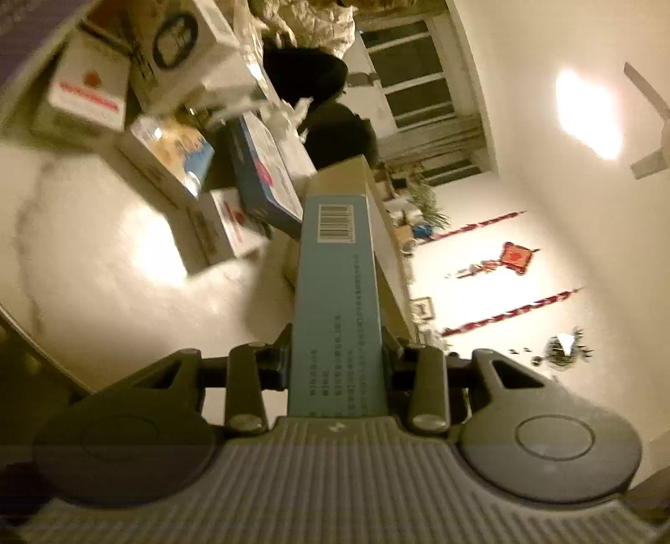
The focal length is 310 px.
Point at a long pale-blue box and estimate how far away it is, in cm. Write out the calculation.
Pixel: (335, 284)
Opposite edges: (295, 305), (378, 305)
Apparent size = 378 − 295 = 83 px
Physical size ≈ 3.5 cm
Depth = focal length × physical size / apparent size = 310 × 3.5 / 83 = 13.1 cm
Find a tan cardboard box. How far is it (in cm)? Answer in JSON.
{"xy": [343, 175], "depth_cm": 50.8}
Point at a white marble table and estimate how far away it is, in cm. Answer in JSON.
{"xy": [104, 251], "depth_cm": 14.5}
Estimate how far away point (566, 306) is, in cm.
219.3
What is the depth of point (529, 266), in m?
2.707
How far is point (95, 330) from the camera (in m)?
0.126
